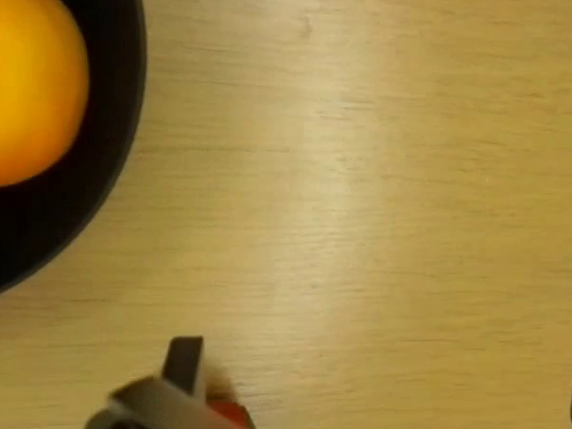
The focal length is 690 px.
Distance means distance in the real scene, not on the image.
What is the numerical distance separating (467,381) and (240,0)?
22.3 centimetres

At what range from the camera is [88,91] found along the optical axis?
0.258 meters

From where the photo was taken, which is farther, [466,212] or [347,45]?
[466,212]

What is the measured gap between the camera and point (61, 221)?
0.797ft

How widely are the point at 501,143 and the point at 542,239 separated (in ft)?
0.190

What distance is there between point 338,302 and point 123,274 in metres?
0.103

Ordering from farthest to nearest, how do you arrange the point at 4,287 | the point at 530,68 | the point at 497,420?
the point at 497,420, the point at 530,68, the point at 4,287

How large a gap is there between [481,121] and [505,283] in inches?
3.38

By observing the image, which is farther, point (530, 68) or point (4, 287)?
point (530, 68)

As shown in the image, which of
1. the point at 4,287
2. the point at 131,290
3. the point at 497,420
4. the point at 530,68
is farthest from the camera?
the point at 497,420

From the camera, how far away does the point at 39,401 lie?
298 mm

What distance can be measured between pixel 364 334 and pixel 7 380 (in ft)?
0.547

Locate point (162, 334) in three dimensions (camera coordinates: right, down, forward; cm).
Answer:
(-5.6, 5.4, 30.8)

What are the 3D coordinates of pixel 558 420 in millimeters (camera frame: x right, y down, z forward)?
(154, 117, 391)

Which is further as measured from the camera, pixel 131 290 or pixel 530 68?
pixel 530 68

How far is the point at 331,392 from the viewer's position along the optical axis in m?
0.342

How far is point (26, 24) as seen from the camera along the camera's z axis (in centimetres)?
22.4

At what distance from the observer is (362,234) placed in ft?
1.071

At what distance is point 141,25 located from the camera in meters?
0.223

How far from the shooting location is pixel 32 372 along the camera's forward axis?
0.966 feet

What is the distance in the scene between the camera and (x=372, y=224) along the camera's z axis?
32.7 cm

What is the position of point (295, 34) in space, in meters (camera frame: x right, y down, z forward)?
(0.004, -0.074, 0.295)

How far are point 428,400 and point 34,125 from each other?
0.241 m
